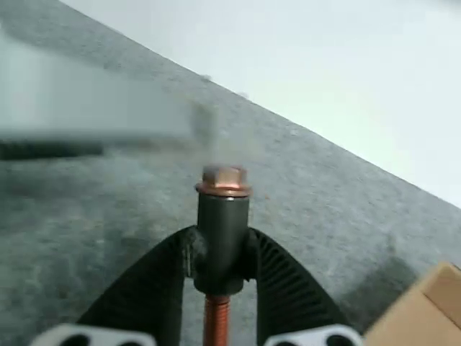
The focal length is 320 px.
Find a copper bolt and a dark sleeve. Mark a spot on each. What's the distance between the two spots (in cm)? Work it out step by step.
Copper bolt: at (224, 179), depth ≈ 11.6 cm
Dark sleeve: at (222, 231), depth ≈ 11.3 cm
Gap in the image plane ≈ 1.8 cm
Depth gap = 11.6 − 11.3 = 0.3 cm
Straight-line distance = √(gap in the image plane² + depth gap²) = √(1.8² + 0.3²) = 1.8 cm
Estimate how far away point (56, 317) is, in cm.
18.1
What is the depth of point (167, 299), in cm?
8.5
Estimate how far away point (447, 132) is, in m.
0.39
